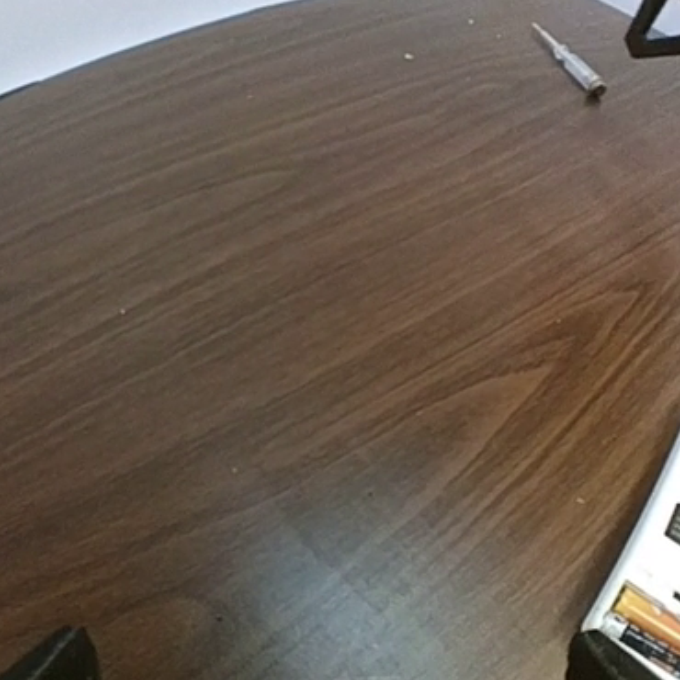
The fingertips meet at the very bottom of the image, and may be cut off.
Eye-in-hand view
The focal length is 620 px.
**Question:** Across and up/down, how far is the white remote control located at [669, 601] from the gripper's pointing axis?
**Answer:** 4.9 inches to the right, 3.0 inches down

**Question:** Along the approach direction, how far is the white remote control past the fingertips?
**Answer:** about 2.8 inches

